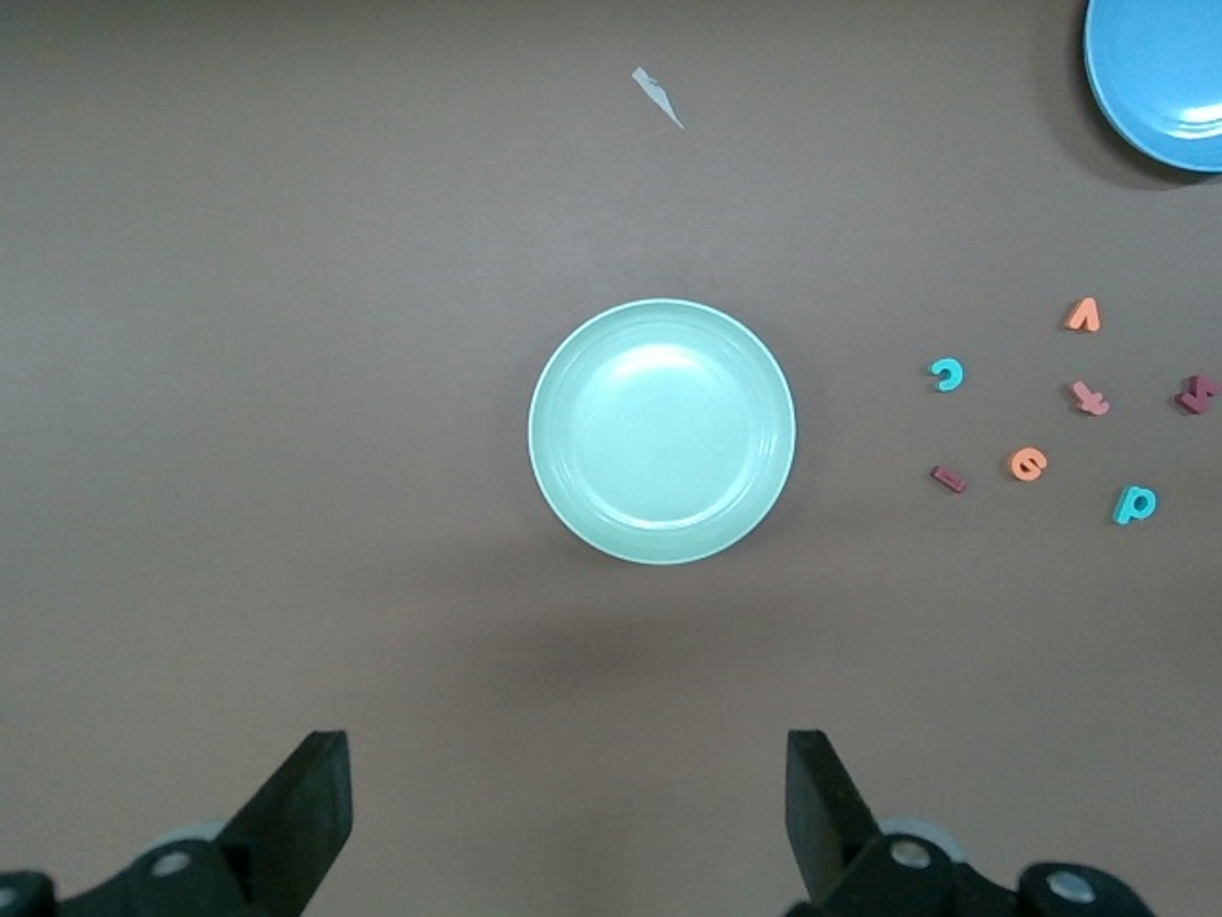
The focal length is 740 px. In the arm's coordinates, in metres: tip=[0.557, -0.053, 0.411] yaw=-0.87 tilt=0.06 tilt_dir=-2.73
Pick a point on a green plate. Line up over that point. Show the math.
Green plate: pixel (663, 430)
Where the gripper would land: (613, 468)
Gap right in the image ≈ 0.038 m
Gap up in the image ≈ 0.028 m
Image right, in the arm's axes = (cos(yaw), sin(yaw)) = (cos(-0.87), sin(-0.87)) = (0.645, -0.764)
Image up, in the arm's axes = (-sin(yaw), cos(yaw)) = (0.764, 0.645)
Move = gap right × image right + gap up × image up = 0.038 × (0.645, -0.764) + 0.028 × (0.764, 0.645) = (0.046, -0.011) m
New position = tip + move = (0.557, -0.053) + (0.046, -0.011) = (0.603, -0.064) m
Distance to move = √(0.046² + (-0.011)²) = 0.047 m
Lined up to begin with (within 0.02 m)? 0.047 ≥ 0.02, so no
